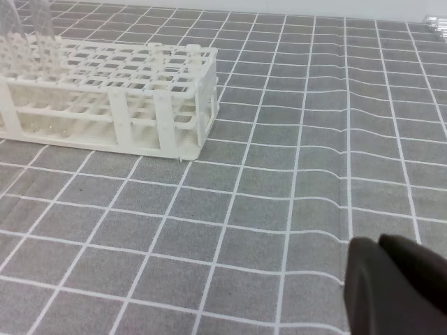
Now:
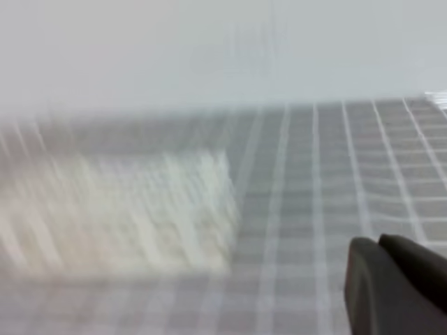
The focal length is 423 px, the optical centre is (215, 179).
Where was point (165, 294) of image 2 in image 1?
[132, 180]
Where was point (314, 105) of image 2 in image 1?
[315, 17]
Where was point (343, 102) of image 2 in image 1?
[345, 18]
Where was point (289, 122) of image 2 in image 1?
[284, 28]
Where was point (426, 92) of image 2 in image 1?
[430, 17]
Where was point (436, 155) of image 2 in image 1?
[431, 82]
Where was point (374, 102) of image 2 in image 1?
[376, 21]
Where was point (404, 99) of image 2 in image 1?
[407, 23]
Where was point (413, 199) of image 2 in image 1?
[400, 120]
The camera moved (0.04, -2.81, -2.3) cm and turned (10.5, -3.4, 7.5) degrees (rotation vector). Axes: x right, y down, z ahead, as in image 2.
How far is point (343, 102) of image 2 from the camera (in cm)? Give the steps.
In image 1: (345, 18)
Lens distortion: small
Corrected for the turn = (345, 18) rotated by (-10.5, 3.4, -7.5) degrees = (349, 83)
Shift in y = 83 − 102 = -19 px
Pixels from centre = 83 − 179 = -96 px
Depth = (focal length × move down − pixels from centre × move ahead) ÷ shift = (423 × (-2.81) − (-96) × (-2.3)) ÷ (-19) = (-1188.63 − 220.8) ÷ (-19) = -1409.43 ÷ (-19) = 74.2 cm
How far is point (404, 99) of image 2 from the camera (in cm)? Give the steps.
In image 1: (407, 23)
Lens distortion: small
Corrected for the turn = (407, 23) rotated by (-10.5, 3.4, -7.5) degrees = (410, 79)
Shift in y = 79 − 99 = -20 px
Pixels from centre = 79 − 179 = -100 px
Depth = (focal length × move down − pixels from centre × move ahead) ÷ shift = (423 × (-2.81) − (-100) × (-2.3)) ÷ (-20) = (-1188.63 − 230) ÷ (-20) = -1418.63 ÷ (-20) = 70.9 cm
